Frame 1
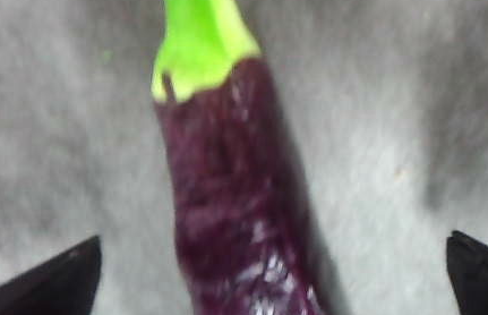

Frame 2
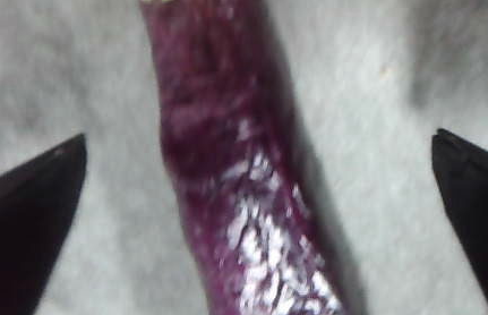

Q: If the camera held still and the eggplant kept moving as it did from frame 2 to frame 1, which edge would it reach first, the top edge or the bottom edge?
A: the bottom edge
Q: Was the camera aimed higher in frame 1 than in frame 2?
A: yes
